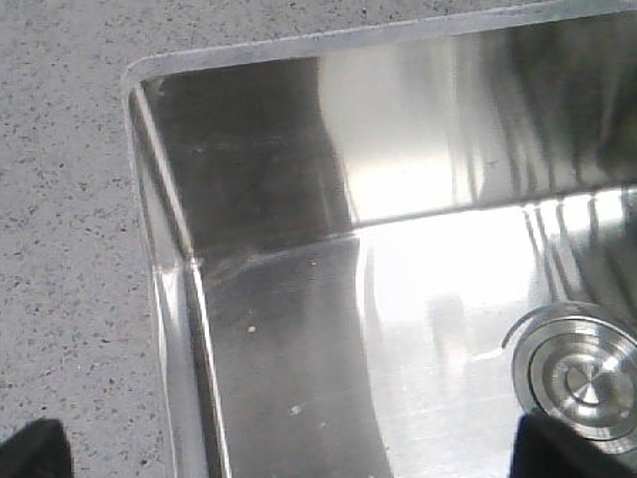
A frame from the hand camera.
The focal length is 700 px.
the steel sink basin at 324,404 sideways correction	right by 3.2cm
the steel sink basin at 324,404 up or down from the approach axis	down
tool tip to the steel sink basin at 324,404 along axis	34.4cm
